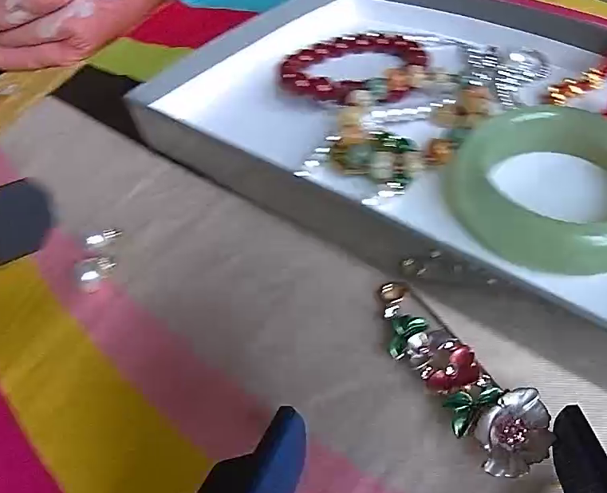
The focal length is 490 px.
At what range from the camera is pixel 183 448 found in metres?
0.139

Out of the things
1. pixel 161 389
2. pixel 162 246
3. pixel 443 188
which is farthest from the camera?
pixel 162 246

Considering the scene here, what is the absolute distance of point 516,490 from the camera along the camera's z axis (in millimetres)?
106

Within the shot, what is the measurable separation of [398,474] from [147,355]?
9.6cm

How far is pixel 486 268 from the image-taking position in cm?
11.8

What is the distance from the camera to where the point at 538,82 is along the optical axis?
21.6 cm

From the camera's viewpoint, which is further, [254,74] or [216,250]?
[254,74]

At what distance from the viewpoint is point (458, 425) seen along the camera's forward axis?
0.120 m

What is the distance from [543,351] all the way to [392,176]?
8.5cm

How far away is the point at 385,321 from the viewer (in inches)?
5.93

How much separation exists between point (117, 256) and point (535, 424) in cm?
17.6

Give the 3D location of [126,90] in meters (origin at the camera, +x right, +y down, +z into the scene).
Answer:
(-0.132, -0.112, 0.328)

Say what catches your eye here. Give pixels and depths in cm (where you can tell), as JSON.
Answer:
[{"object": "flower brooch", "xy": [464, 384], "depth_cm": 12.4}, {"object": "red bead bracelet", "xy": [313, 61]}, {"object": "jade bangle", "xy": [552, 240]}, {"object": "grey tray", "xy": [201, 144], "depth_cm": 20.1}]

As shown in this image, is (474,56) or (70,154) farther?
(70,154)

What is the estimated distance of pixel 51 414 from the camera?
16.0 cm

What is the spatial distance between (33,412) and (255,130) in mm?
160

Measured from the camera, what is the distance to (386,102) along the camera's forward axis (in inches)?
8.63

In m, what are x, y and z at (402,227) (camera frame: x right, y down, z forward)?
(0.027, -0.005, 0.135)
